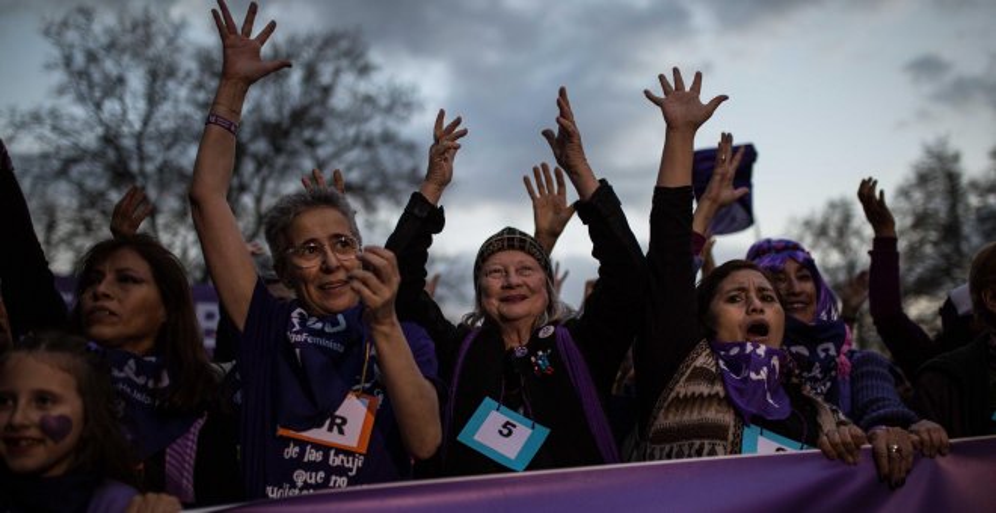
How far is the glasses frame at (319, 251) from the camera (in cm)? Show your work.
Opposite edges: (287, 258), (360, 244)
Actual size ≈ 24.4 cm
Apparent size = √((360 − 287)² + (258 − 244)²) = 74 px
Focal length ≈ 960 px
Depth = focal length × actual size / apparent size = 960 × 24.4 / 74 = 316.5 cm
